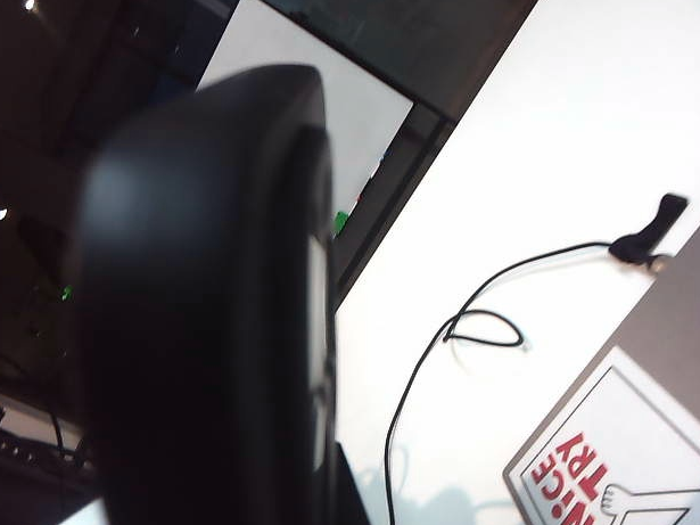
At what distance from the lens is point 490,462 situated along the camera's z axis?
33.3 cm

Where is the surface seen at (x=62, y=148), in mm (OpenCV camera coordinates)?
(-2165, -856, 3937)

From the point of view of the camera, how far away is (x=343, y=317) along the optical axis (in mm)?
792

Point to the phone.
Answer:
[212, 312]

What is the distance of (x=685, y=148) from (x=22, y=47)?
14.706ft

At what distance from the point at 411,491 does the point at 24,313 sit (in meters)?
4.807

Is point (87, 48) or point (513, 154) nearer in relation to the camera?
point (513, 154)

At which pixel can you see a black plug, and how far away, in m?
(656, 227), 0.298 m

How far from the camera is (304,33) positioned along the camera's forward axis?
2.219m

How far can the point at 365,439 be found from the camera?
51.4cm

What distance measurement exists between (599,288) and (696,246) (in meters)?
0.080

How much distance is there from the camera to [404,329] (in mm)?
561

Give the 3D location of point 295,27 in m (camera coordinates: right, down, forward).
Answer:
(-0.232, -0.995, 2.212)

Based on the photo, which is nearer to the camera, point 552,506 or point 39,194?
point 552,506

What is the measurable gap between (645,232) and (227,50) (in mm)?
2235

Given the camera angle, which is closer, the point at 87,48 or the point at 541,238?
the point at 541,238

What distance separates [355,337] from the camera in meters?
0.693

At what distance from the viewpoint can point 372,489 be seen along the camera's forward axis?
45.2 cm

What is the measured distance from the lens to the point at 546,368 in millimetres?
329
